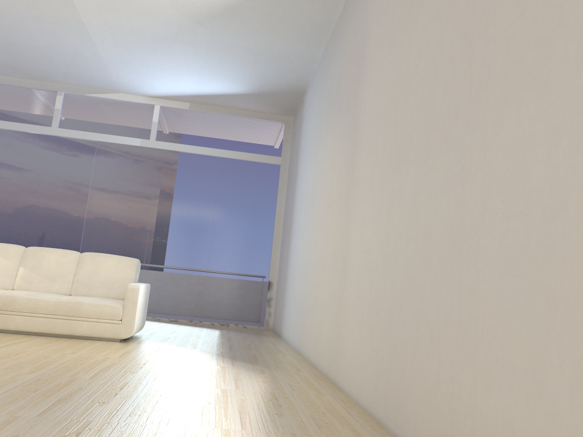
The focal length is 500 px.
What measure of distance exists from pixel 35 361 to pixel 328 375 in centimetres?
212

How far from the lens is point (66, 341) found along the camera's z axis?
4552 mm

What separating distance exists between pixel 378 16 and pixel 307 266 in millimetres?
2749

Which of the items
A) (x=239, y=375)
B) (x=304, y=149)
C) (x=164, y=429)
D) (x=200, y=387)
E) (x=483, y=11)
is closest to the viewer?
(x=483, y=11)

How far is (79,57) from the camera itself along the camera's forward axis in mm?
7043

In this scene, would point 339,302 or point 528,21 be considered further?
point 339,302

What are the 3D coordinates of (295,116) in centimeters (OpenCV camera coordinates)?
(7, -168, 830)

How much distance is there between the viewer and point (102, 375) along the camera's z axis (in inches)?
126

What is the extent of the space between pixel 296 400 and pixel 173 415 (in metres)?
0.86

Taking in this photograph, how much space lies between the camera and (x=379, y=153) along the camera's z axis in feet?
10.6

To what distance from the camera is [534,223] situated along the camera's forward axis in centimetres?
153

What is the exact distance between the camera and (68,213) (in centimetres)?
1315

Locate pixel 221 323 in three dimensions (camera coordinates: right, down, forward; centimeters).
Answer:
(-112, 167, 803)

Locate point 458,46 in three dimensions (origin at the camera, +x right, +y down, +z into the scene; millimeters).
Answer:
(735, -760, 2229)

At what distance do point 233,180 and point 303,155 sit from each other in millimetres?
1976

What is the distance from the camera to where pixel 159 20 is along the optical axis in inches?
230

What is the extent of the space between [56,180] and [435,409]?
12869 mm

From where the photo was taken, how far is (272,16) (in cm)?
552

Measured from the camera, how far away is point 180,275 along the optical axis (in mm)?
8077

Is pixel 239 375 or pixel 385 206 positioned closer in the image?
pixel 385 206

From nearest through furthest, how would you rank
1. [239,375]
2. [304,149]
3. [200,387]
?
[200,387] → [239,375] → [304,149]

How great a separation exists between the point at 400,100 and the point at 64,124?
500 inches

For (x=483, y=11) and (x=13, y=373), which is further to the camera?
(x=13, y=373)
